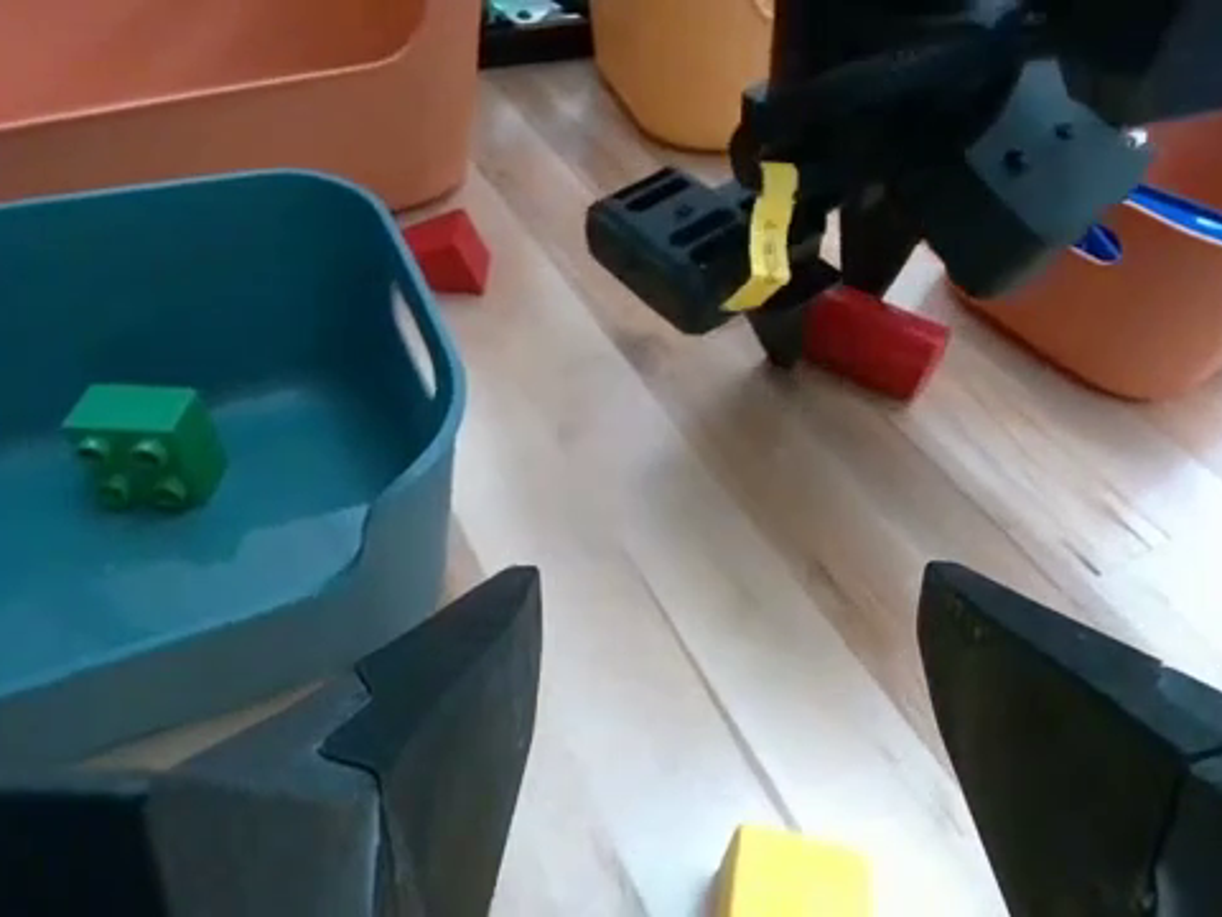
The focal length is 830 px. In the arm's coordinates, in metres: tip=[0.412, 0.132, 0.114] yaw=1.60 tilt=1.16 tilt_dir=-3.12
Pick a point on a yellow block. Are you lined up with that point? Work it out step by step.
Yellow block: at (787, 874)
Where the gripper would land if it went straight down: (681, 912)
Error right in the picture ~ 0.020 m
Error up in the picture ~ -0.003 m
Picture right, in the arm's axes = (cos(yaw), sin(yaw)) = (cos(1.60), sin(1.60)) = (-0.029, 1.000)
Picture up, in the arm's axes = (-sin(yaw), cos(yaw)) = (-1.000, -0.029)
Move = error right * picture right + error up * picture up = 0.020 * (-0.029, 1.000) + (-0.003) * (-1.000, -0.029) = (0.002, 0.020) m
Goal = tip + move = (0.412, 0.132) + (0.002, 0.020) = (0.414, 0.152) m
Distance to move = sqrt(0.002**2 + 0.020**2) = 0.02010 m
Lined up (within 0.02 m)? 0.02010 >= 0.02, so no
